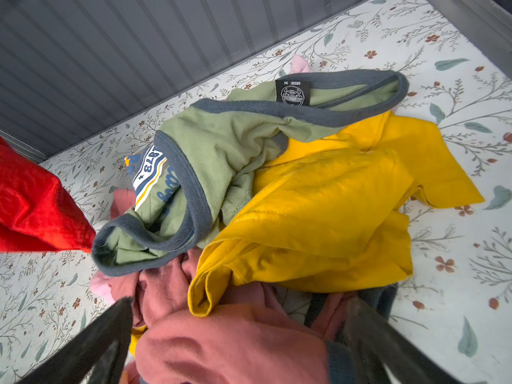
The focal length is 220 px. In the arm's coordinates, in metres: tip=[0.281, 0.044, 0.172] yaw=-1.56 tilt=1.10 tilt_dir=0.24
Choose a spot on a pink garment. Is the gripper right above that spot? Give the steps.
Pink garment: pixel (245, 344)
Going straight down, the gripper lands at: (301, 324)
Error right in the image ≈ -0.019 m
Error up in the image ≈ -0.014 m
Image right, in the arm's axes = (cos(yaw), sin(yaw)) = (cos(-1.56), sin(-1.56)) = (0.011, -1.000)
Image up, in the arm's axes = (-sin(yaw), cos(yaw)) = (1.000, 0.011)
Move = error right × image right + error up × image up = -0.019 × (0.011, -1.000) + (-0.014) × (1.000, 0.011) = (-0.014, 0.019) m
New position = tip + move = (0.281, 0.044) + (-0.014, 0.019) = (0.267, 0.063) m
Length of the move = √((-0.014)² + 0.019²) = 0.024 m
Lined up (within 0.02 m)? 0.024 ≥ 0.02, so no
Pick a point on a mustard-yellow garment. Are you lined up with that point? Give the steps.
Mustard-yellow garment: pixel (335, 232)
Going straight down, the gripper lands at: (301, 324)
Error right in the image ≈ 0.048 m
Error up in the image ≈ 0.050 m
Image right, in the arm's axes = (cos(yaw), sin(yaw)) = (cos(-1.56), sin(-1.56)) = (0.011, -1.000)
Image up, in the arm's axes = (-sin(yaw), cos(yaw)) = (1.000, 0.011)
Move = error right × image right + error up × image up = 0.048 × (0.011, -1.000) + 0.050 × (1.000, 0.011) = (0.051, -0.047) m
New position = tip + move = (0.281, 0.044) + (0.051, -0.047) = (0.332, -0.003) m
Length of the move = √(0.051² + (-0.047)²) = 0.069 m
Lined up (within 0.02 m)? 0.069 ≥ 0.02, so no
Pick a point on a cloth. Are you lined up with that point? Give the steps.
Cloth: pixel (11, 208)
Going straight down, the gripper lands at: (301, 324)
Error right in the image ≈ -0.284 m
Error up in the image ≈ 0.108 m
Image right, in the arm's axes = (cos(yaw), sin(yaw)) = (cos(-1.56), sin(-1.56)) = (0.011, -1.000)
Image up, in the arm's axes = (-sin(yaw), cos(yaw)) = (1.000, 0.011)
Move = error right × image right + error up × image up = -0.284 × (0.011, -1.000) + 0.108 × (1.000, 0.011) = (0.105, 0.285) m
New position = tip + move = (0.281, 0.044) + (0.105, 0.285) = (0.386, 0.329) m
Length of the move = √(0.105² + 0.285²) = 0.304 m
Lined up (within 0.02 m)? 0.304 ≥ 0.02, so no
